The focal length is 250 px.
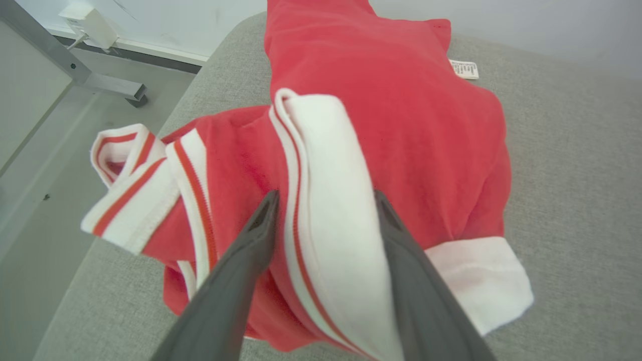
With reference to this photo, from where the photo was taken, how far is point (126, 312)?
14.9 centimetres

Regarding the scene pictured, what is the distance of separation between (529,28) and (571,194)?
31.5 cm

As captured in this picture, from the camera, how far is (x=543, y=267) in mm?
144

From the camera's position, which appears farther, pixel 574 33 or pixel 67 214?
pixel 67 214

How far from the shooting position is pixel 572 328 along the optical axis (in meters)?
0.13

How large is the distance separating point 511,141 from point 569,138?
0.05 m

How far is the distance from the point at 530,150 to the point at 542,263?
0.08 m

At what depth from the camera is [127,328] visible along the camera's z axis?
14.6 centimetres

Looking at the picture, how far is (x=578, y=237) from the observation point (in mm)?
150

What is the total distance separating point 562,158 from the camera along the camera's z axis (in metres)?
0.17

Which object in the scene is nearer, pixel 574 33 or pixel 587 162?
pixel 587 162

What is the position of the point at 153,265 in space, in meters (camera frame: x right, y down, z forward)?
(-0.113, 0.050, 0.159)

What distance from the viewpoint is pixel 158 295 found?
15.1 cm

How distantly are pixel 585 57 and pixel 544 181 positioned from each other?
0.35 m

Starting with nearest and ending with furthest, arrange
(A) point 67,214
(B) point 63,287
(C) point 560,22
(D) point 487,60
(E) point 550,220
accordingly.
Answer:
(E) point 550,220 < (D) point 487,60 < (C) point 560,22 < (B) point 63,287 < (A) point 67,214

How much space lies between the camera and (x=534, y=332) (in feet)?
0.43

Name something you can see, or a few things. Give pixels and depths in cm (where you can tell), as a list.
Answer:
- metal leg [101,85]: 59.4 cm
- garment [401,126]
- folded white band [326,165]

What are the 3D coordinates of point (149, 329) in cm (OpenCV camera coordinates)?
(-10.7, 8.5, 14.5)
